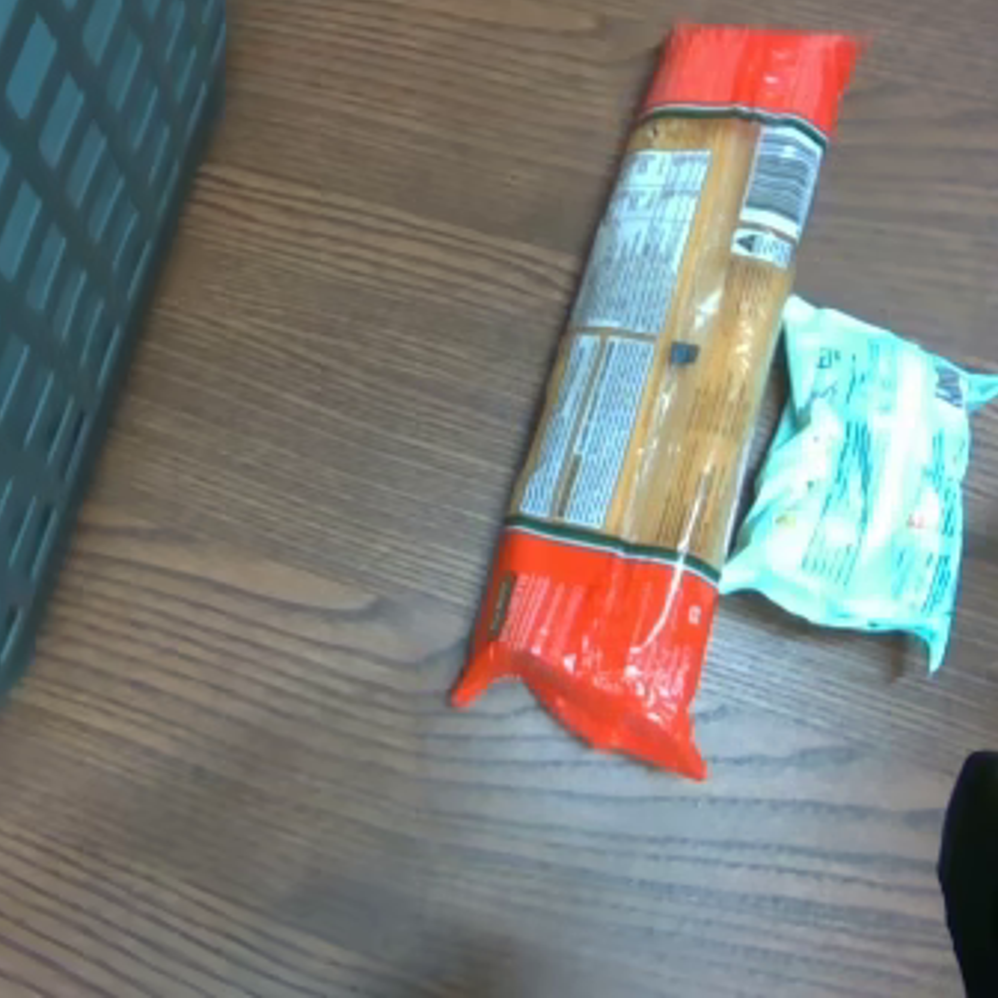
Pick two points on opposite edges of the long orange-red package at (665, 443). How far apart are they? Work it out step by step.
Real size ≈ 28.1 cm
Opposite edges: (579, 731), (789, 34)
Size in pixels = √((789 − 579)² + (731 − 34)²) = 728 px
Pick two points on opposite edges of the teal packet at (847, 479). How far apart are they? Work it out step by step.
Real size ≈ 6.7 cm
Opposite edges: (765, 460), (961, 507)
Size in pixels = √((961 − 765)² + (507 − 460)²) = 202 px
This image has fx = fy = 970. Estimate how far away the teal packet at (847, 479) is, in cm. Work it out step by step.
Distance from the camera = focal length × real size / size in pixels = 970 × 6.7 / 202 = 32.2 cm
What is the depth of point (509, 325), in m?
0.40
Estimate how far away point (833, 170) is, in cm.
41.0
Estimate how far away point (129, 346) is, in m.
0.39
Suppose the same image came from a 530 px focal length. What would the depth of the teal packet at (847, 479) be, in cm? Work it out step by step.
Distance from the camera = focal length × real size / size in pixels = 530 × 6.7 / 202 = 17.6 cm
